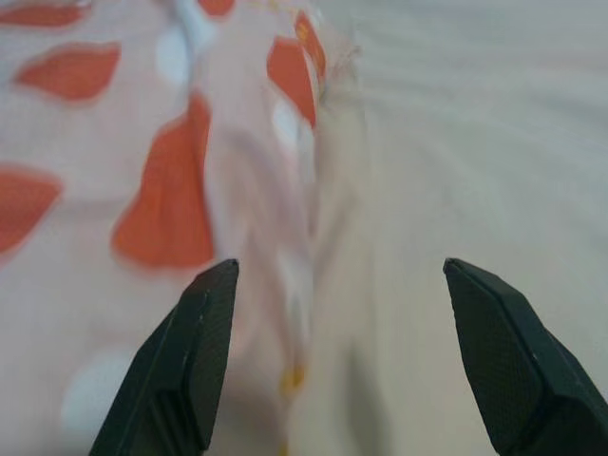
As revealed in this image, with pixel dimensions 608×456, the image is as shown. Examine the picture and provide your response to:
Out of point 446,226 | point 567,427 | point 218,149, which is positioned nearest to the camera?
point 567,427

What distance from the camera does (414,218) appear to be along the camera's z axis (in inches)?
9.79

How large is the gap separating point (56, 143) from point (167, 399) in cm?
10.5

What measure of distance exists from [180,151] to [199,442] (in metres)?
0.100

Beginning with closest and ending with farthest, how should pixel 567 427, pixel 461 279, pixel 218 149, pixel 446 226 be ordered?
pixel 567 427
pixel 461 279
pixel 218 149
pixel 446 226

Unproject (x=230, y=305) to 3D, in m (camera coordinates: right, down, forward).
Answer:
(-0.019, 0.021, 0.100)

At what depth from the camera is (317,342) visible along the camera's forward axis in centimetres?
20.0

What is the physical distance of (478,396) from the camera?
88mm

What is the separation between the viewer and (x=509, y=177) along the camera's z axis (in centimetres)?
26.0

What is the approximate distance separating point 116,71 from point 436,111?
0.261 meters

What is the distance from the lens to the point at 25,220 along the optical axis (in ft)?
0.379

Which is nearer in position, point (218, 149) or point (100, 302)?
point (100, 302)

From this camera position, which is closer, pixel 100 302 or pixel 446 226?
pixel 100 302

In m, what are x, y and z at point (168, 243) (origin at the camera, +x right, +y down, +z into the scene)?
(-0.044, 0.006, 0.124)

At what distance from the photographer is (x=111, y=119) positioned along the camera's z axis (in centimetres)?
14.7

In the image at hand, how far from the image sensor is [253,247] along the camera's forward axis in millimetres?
143

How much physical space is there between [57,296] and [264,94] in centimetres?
11.4

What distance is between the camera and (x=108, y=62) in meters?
0.163

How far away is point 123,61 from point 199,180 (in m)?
0.072

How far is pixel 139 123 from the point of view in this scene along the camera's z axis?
0.147m

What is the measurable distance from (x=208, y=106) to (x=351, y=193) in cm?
15.0

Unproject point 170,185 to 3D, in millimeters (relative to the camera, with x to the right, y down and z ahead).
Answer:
(-48, -14, 136)
